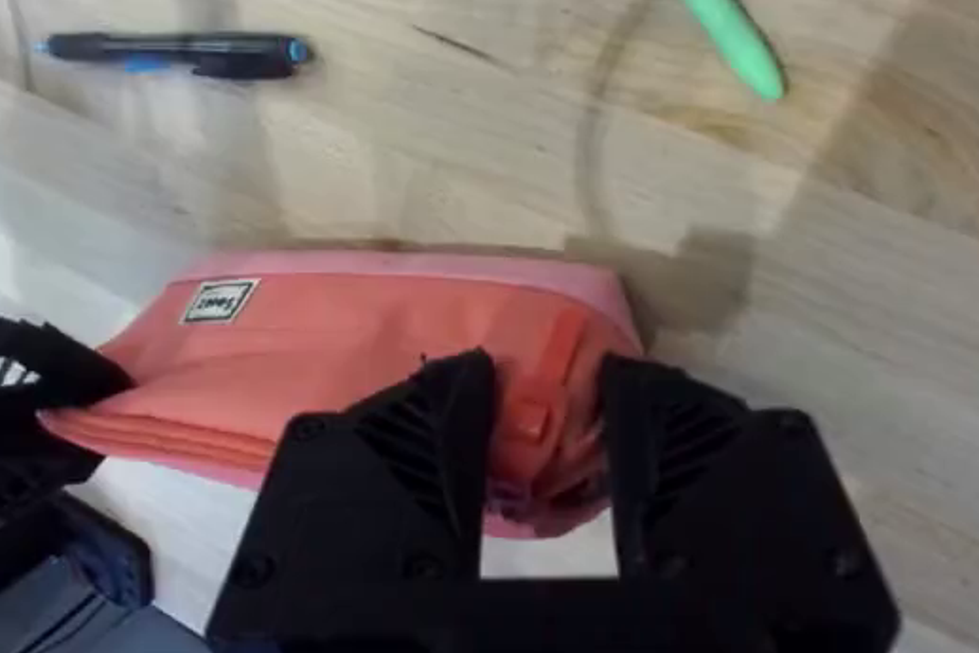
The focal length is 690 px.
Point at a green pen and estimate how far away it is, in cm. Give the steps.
Position in the image: (733, 38)
Edges: (720, 52), (758, 25)
Span in the image = √((758 - 720)² + (52 - 25)²) = 47 px
Actual span ≈ 1.2 cm
Depth = focal length × actual span / span in the image = 690 × 1.2 / 47 = 17.6 cm
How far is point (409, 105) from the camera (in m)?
0.248
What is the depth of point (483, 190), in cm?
25.0
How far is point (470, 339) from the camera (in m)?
0.218
